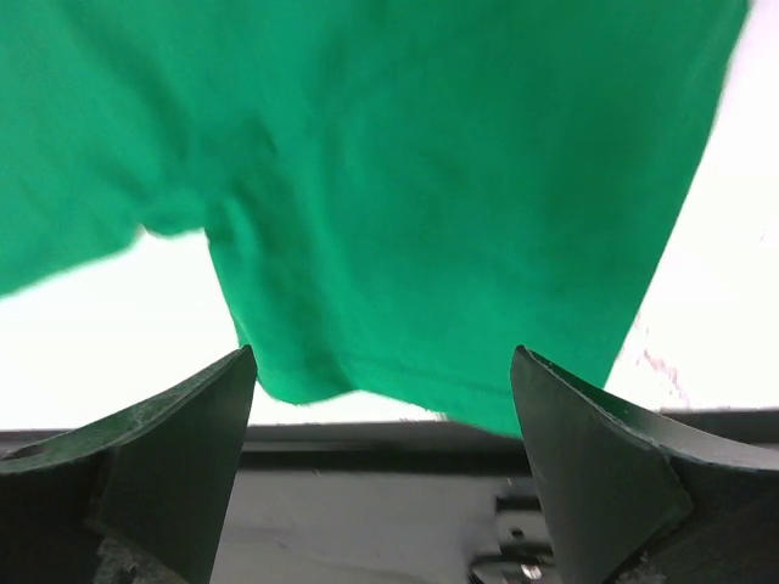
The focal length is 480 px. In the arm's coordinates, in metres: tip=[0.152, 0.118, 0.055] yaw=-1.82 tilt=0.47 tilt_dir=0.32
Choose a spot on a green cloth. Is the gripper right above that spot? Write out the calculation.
Green cloth: at (431, 185)
Spot straight below the gripper: (411, 296)
Offset right in the image: about 0.007 m
Offset up in the image: about 0.045 m
Image right, in the arm's axes = (cos(yaw), sin(yaw)) = (cos(-1.82), sin(-1.82)) = (-0.247, -0.969)
Image up, in the arm's axes = (-sin(yaw), cos(yaw)) = (0.969, -0.247)
Move = offset right * image right + offset up * image up = 0.007 * (-0.247, -0.969) + 0.045 * (0.969, -0.247) = (0.042, -0.018) m
Goal = tip + move = (0.152, 0.118) + (0.042, -0.018) = (0.194, 0.100) m
Distance to move = sqrt(0.042^2 + (-0.018)^2) = 0.046 m
Lined up (within 0.02 m)? 0.046 >= 0.02, so no
